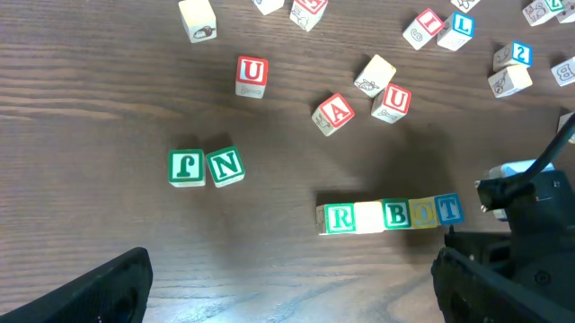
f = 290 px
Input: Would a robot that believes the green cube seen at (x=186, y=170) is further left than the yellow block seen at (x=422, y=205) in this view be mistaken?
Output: No
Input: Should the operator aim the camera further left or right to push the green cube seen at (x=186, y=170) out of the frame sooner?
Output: Right
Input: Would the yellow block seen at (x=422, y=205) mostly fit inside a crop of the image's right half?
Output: Yes
